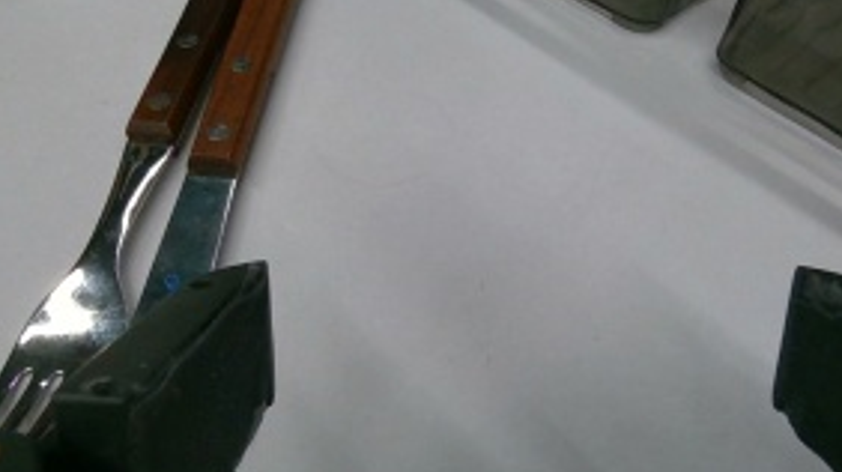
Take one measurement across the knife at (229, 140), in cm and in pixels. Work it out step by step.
Real span ~ 1.4 cm
Edge pixels: (199, 130), (250, 147)
Span in pixels = sqrt((250 - 199)**2 + (147 - 130)**2) = 54 px
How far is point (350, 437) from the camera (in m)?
0.13
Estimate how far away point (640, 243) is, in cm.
16.2
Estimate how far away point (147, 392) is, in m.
0.06
